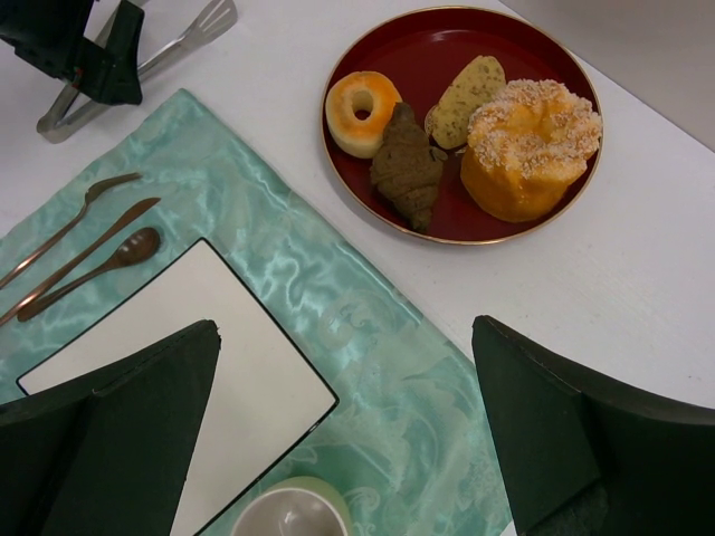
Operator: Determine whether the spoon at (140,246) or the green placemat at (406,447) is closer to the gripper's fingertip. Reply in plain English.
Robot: That would be the green placemat.
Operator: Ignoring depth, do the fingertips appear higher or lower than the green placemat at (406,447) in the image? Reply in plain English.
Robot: The fingertips are higher in the image.
